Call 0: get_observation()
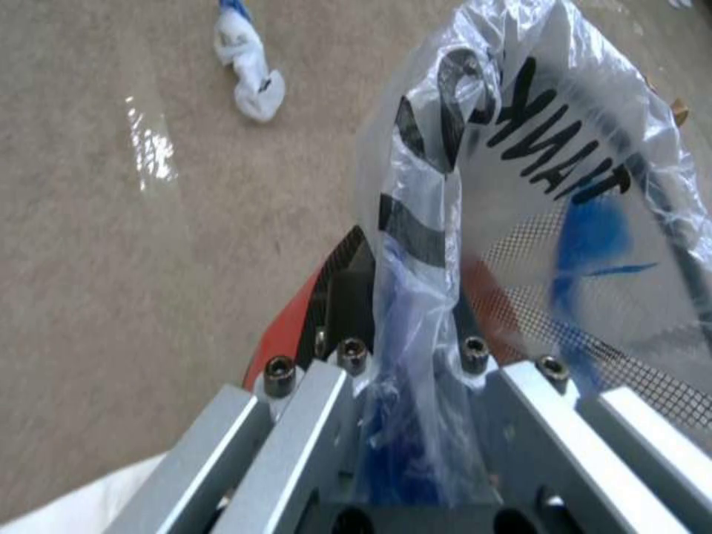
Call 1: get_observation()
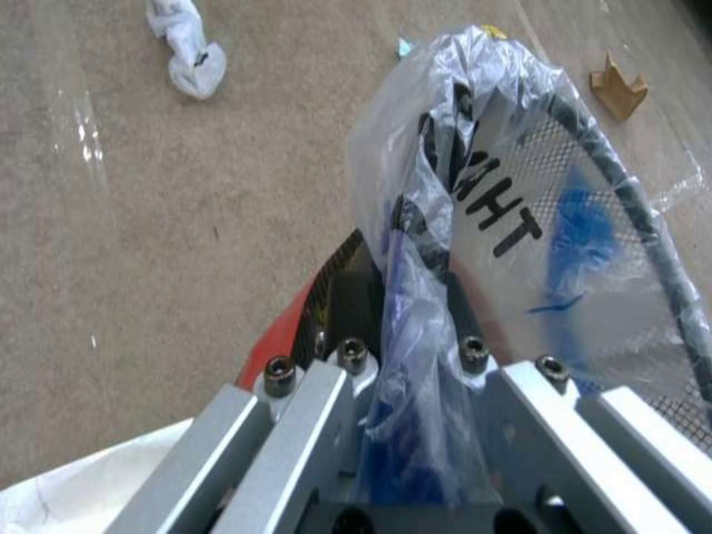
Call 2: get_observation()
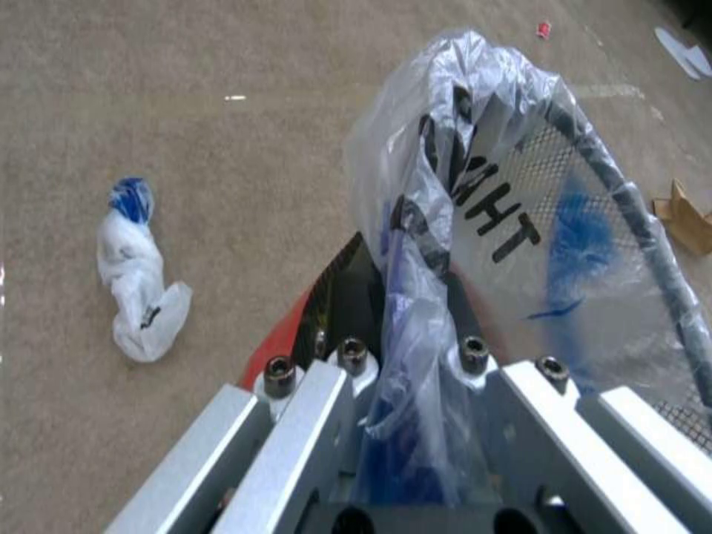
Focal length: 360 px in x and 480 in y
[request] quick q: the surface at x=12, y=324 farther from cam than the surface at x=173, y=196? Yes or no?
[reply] No.
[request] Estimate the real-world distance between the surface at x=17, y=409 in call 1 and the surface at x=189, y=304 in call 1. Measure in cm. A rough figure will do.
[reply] 16 cm.
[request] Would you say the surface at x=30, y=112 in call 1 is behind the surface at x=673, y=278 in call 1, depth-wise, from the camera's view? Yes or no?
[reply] Yes.
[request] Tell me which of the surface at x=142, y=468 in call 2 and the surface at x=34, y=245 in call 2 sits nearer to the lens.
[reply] The surface at x=142, y=468 in call 2.
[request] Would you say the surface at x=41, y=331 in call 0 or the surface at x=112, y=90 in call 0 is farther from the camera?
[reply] The surface at x=112, y=90 in call 0.
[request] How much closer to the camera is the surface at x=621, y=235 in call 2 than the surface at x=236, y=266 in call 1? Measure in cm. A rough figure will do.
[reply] 26 cm.
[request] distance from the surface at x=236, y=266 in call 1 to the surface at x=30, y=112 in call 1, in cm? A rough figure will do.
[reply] 26 cm.
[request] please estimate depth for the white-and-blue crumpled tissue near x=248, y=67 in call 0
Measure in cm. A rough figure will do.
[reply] 50 cm.
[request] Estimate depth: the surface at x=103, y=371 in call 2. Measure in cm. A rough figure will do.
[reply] 37 cm.
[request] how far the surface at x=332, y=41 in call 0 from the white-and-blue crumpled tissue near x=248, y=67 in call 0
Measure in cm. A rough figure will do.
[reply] 21 cm.
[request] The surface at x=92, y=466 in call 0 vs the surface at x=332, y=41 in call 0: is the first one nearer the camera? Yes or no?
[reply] Yes.
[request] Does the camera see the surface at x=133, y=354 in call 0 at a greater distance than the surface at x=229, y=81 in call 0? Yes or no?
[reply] No.
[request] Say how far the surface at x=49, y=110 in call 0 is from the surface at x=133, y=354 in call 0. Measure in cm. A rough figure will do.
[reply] 25 cm.
